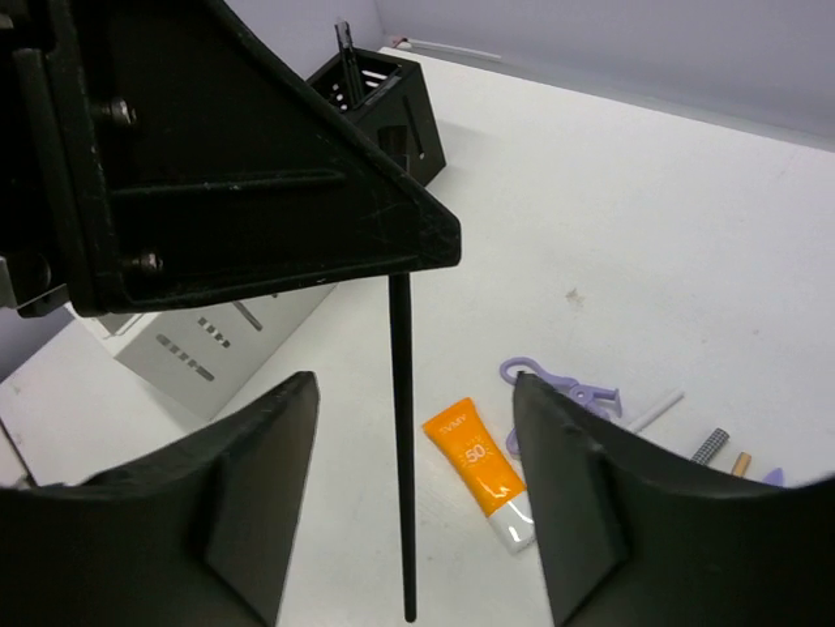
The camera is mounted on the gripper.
1. More than 0.07 meters wide: is that true of the glossy orange tube located at <479, 473>? (yes/no)
No
2. Range to the white counter located at <679, 222>? Measure in m.
0.467
3. What's the biggest dimension of the glossy orange tube located at <479, 473>? Measure in m.
0.115
4. For this image, determine the depth of the glossy orange tube located at <479, 473>. Measure in m.
0.370
